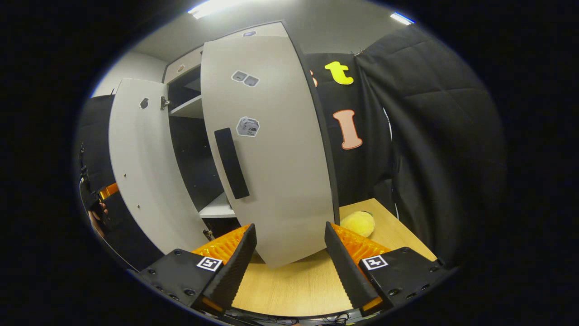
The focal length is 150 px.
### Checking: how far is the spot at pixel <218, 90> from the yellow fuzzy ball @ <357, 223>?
Approximately 695 mm

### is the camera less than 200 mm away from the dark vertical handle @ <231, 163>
No

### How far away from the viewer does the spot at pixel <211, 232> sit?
Approximately 461 mm

